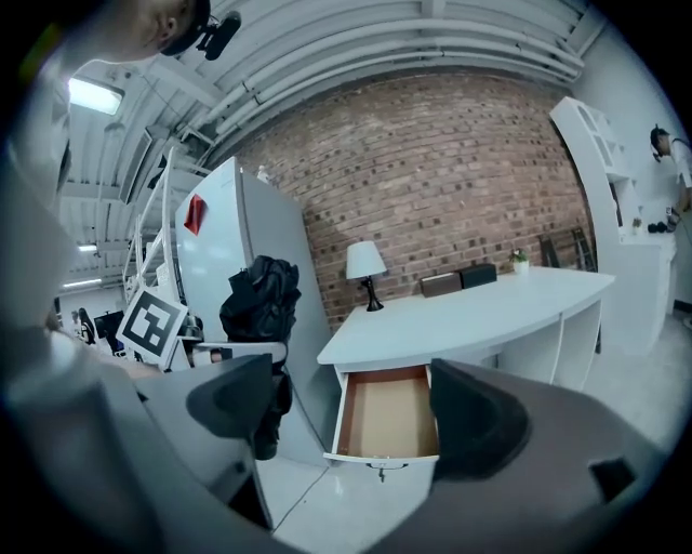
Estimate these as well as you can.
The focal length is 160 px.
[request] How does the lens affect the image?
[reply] Strong fisheye distortion with dark corners
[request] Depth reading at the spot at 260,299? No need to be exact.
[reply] 177 mm.
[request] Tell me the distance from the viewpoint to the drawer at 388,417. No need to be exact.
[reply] 440 mm.
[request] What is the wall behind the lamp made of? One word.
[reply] Brick
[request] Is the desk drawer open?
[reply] Yes, the desk drawer is pulled open.
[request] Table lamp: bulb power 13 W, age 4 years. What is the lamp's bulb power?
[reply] The lamp's bulb power is 13 W.
